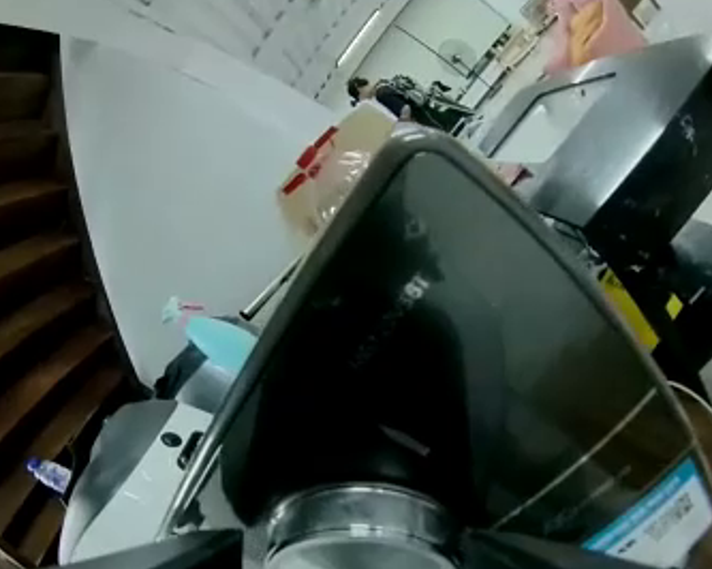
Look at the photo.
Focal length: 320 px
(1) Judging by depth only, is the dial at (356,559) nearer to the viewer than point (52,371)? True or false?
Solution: true
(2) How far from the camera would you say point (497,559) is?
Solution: 55 mm
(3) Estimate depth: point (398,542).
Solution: 66 mm
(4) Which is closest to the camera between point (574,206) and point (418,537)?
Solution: point (418,537)
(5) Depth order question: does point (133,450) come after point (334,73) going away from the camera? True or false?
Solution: false
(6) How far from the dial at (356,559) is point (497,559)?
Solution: 40 mm
